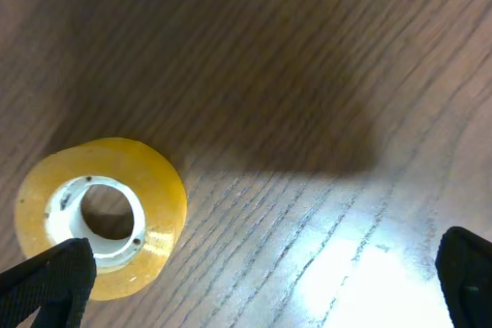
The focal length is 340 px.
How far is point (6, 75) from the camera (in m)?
0.124
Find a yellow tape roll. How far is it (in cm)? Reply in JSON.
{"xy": [116, 162], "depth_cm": 10.9}
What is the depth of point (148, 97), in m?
0.123
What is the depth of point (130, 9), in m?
0.119
